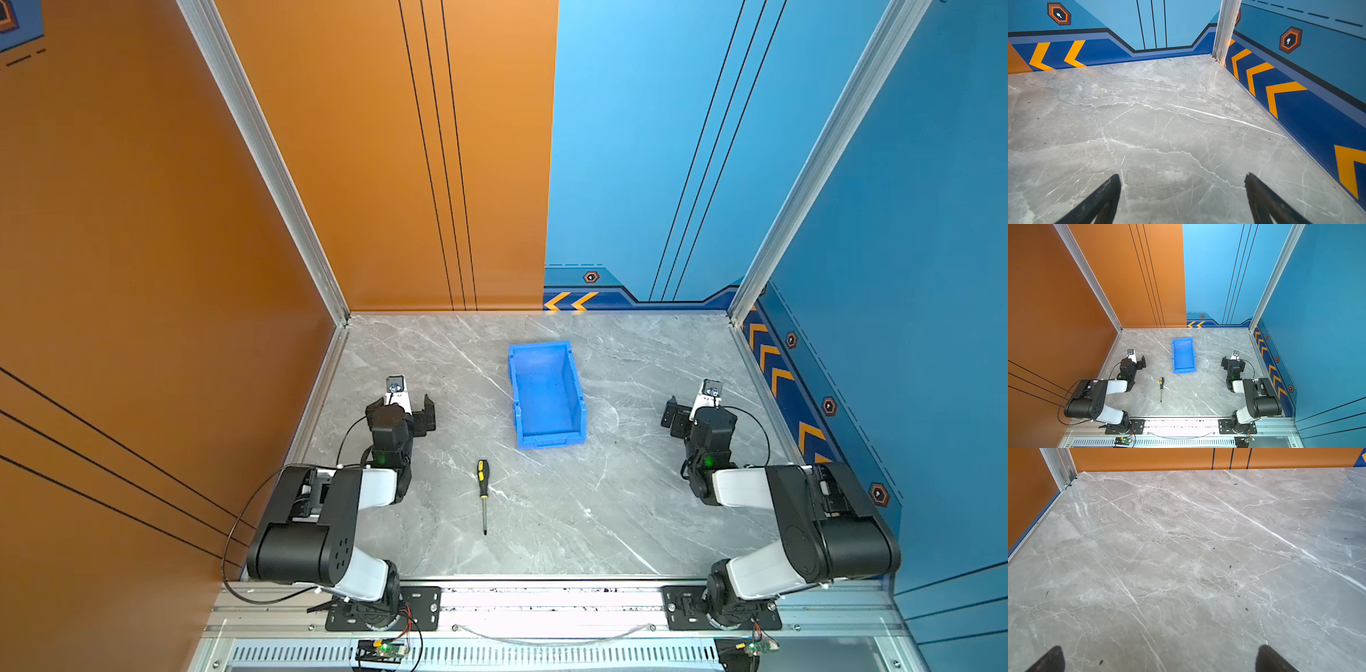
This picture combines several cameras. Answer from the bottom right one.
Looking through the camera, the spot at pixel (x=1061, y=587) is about 22.5 centimeters away.
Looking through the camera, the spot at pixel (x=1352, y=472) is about 38.0 centimeters away.
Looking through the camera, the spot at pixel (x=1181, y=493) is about 34.7 centimeters away.
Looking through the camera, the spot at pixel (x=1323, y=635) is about 20.1 centimeters away.
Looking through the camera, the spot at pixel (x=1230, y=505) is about 32.3 centimeters away.
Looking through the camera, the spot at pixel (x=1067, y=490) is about 35.8 centimeters away.
